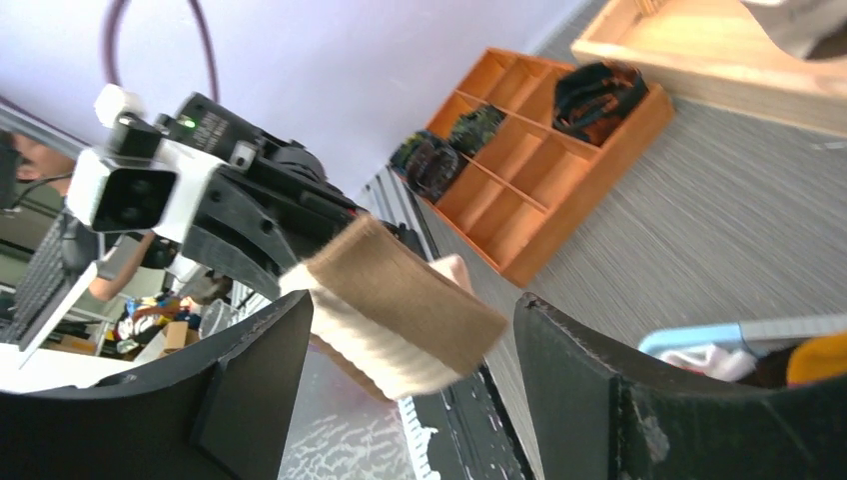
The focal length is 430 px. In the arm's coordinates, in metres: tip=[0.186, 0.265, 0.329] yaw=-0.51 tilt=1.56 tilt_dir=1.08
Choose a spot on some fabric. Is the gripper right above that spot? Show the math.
Fabric: pixel (407, 332)
Where the gripper would land: (409, 297)
Error right in the image ~ -0.004 m
Error up in the image ~ -0.011 m
Image right, in the arm's axes = (cos(yaw), sin(yaw)) = (cos(-0.51), sin(-0.51)) = (0.873, -0.488)
Image up, in the arm's axes = (-sin(yaw), cos(yaw)) = (0.488, 0.873)
Move = error right * image right + error up * image up = -0.004 * (0.873, -0.488) + (-0.011) * (0.488, 0.873) = (-0.009, -0.008) m
New position = tip + move = (0.186, 0.265) + (-0.009, -0.008) = (0.177, 0.257) m
Distance to move = sqrt((-0.009)**2 + (-0.008)**2) = 0.012 m
Lined up (within 0.02 m)? 0.012 < 0.02, so yes
